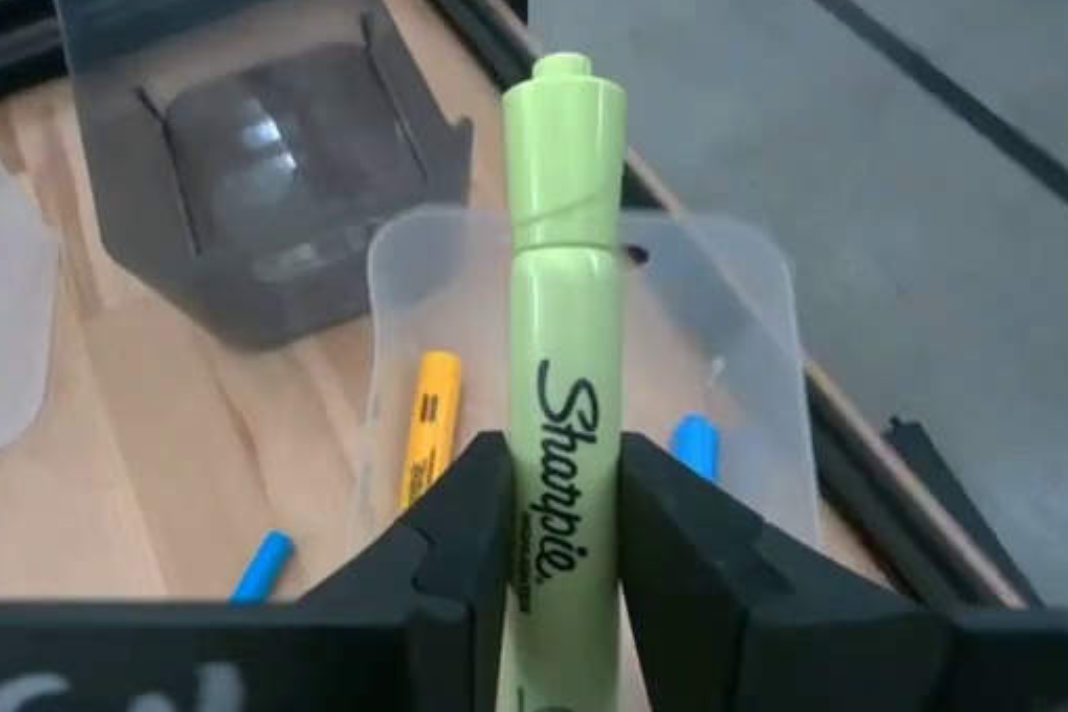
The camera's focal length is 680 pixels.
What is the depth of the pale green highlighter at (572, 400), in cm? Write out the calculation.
Real size ≈ 1.6 cm
Endpoints: (510, 399), (623, 401)
Size in the image = √((623 - 510)² + (401 - 399)²) = 113 px
Distance from the camera = focal length · real size / size in the image = 680 · 1.6 / 113 = 9.6 cm
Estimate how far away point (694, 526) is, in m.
0.074
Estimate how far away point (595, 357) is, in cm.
9.4
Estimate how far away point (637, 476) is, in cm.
8.9
